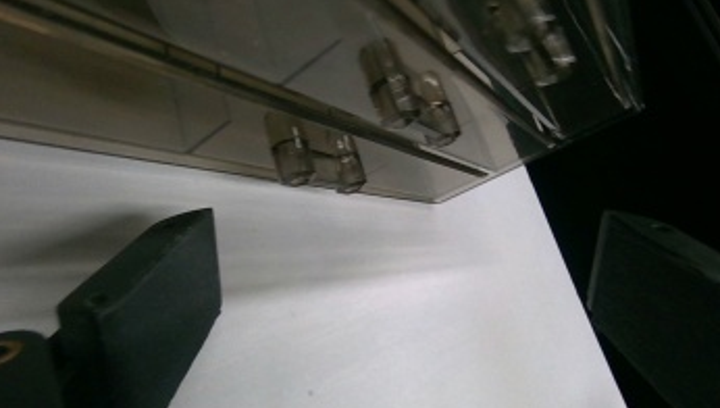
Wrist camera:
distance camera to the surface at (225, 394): 10.7 cm.
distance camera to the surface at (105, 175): 10.4 cm.
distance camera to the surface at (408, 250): 20.5 cm.
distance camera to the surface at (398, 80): 10.8 cm.
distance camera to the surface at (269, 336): 12.4 cm.
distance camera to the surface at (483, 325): 23.9 cm.
